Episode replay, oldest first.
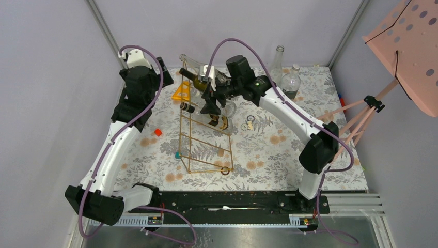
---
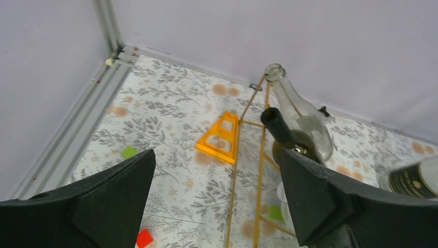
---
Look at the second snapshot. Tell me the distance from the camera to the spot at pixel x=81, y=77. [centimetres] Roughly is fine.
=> 54
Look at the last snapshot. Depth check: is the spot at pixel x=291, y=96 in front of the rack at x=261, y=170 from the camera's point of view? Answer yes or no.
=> No.
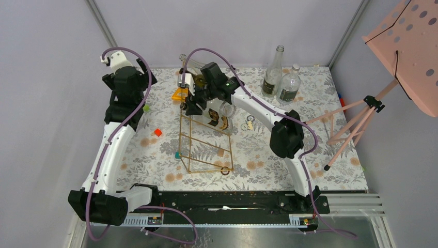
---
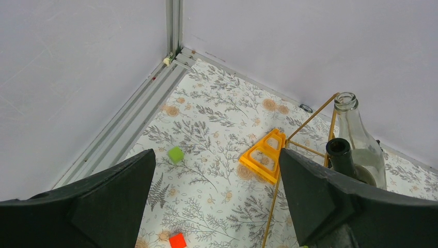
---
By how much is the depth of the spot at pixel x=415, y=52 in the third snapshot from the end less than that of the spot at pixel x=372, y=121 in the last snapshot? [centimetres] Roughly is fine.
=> 11
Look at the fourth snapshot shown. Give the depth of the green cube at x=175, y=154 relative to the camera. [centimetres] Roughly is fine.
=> 47
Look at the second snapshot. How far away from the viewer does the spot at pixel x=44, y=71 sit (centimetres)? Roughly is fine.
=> 42
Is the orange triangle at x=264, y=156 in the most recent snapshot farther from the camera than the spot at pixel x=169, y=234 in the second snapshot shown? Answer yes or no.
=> Yes.
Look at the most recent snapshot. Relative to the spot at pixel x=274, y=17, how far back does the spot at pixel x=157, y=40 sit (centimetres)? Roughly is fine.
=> 9
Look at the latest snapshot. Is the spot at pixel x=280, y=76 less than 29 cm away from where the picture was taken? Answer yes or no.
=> No.
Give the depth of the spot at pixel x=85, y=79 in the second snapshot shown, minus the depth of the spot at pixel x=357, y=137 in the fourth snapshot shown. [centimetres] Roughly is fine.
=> 18
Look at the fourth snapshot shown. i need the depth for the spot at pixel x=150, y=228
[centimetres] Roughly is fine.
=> 42
